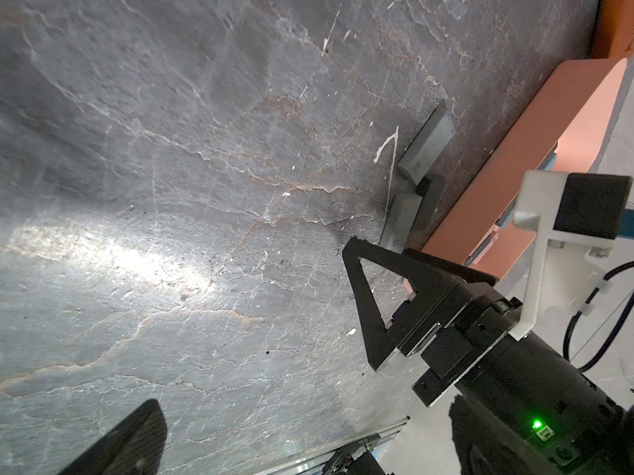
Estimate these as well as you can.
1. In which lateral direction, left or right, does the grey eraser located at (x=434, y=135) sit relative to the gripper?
right
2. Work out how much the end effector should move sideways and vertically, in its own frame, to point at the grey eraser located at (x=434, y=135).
right: 0.085 m and up: 0.063 m
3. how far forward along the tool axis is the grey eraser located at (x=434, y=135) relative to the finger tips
0.148 m
